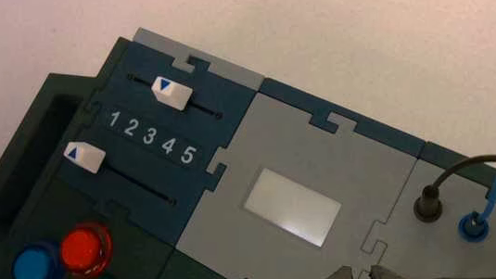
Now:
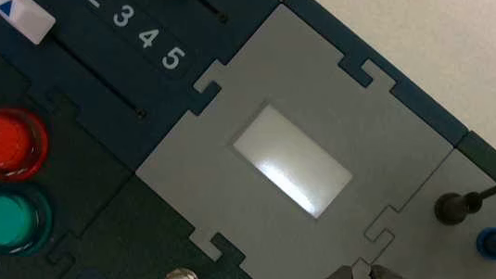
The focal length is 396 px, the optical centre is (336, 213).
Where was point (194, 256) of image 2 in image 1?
out of view
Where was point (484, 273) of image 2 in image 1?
[474, 256]
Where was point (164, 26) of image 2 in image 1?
[178, 134]
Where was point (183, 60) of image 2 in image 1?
[195, 154]
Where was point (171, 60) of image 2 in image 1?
[187, 156]
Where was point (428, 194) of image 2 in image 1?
[406, 202]
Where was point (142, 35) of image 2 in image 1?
[164, 145]
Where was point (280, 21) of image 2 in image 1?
[260, 105]
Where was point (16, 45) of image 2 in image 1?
[82, 178]
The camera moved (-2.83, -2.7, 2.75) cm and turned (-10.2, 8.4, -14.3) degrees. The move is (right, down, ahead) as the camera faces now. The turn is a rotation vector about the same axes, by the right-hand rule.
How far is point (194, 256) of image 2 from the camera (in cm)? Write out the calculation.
In image 1: out of view, so can't triangulate
Estimated depth ≈ 17.0 cm
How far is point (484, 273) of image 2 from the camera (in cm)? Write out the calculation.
In image 1: (474, 256)
Lens distortion: small
Without the rotation = (474, 256) rotated by (10.2, -8.4, 14.3) degrees = (406, 210)
Parallax in x = 406 - 484 = -78 px
Pixels from centre = 406 - 336 = 70 px
Depth = (focal length · move right - pixels from centre · move ahead) / parallax = (396 · (-2.83) - 70 · 2.75) / (-78) = (-1120.68 - 192.5) / (-78) = -1313.18 / (-78) = 16.8 cm
